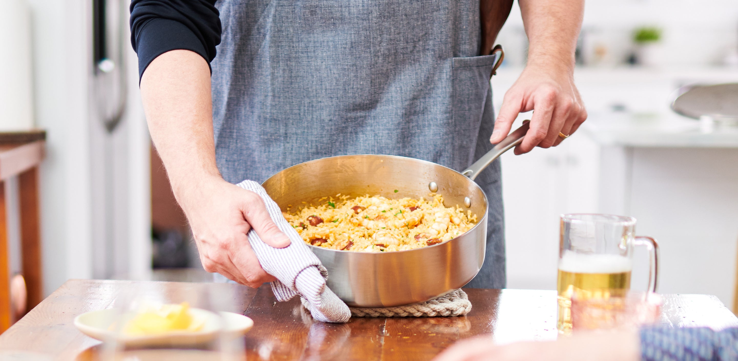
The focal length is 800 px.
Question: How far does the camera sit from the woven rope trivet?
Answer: Roughly 39.8 in.

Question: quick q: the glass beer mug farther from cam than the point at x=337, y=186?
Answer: No

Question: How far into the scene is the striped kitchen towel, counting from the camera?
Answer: It's about 36.6 in away.

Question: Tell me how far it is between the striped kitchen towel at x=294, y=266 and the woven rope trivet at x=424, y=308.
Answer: Just about 7.3 in.

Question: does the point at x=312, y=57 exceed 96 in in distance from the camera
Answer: No

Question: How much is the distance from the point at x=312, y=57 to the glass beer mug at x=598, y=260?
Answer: Somewhere around 22.4 in.

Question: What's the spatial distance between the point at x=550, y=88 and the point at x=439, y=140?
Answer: 8.7 in or so.

